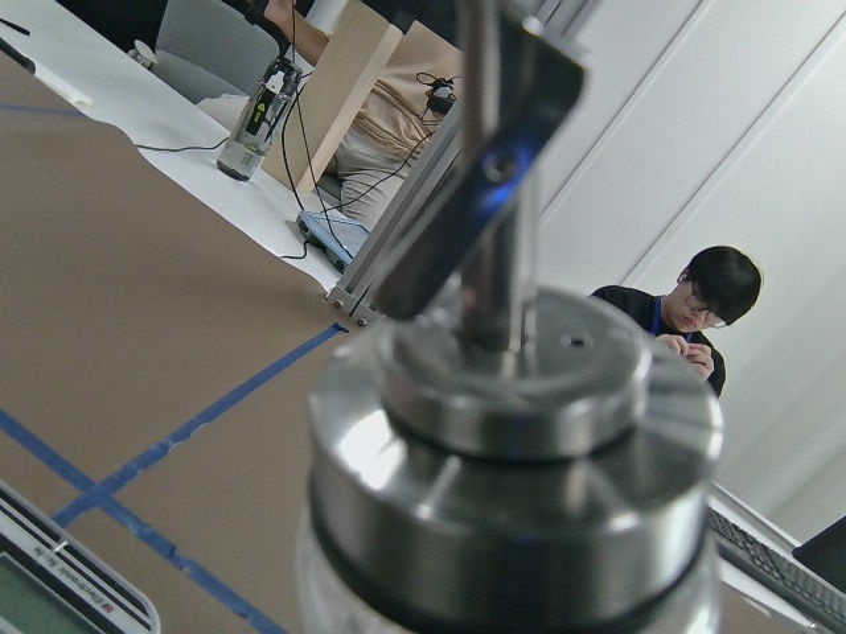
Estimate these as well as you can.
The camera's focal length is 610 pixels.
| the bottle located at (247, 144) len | 9.5 in |
